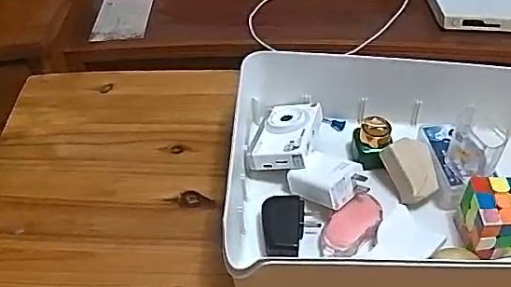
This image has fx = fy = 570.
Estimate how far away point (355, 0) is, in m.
1.270
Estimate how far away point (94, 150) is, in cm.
57.1
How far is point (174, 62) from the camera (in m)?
1.199
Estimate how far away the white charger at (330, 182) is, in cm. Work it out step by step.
Actual span ≈ 5.8 cm
Endpoints: (292, 170), (354, 190)
Apparent span = √((354 - 292)² + (190 - 170)²) = 65 px
Depth = focal length · actual span / apparent span = 570 · 5.8 / 65 = 50.9 cm
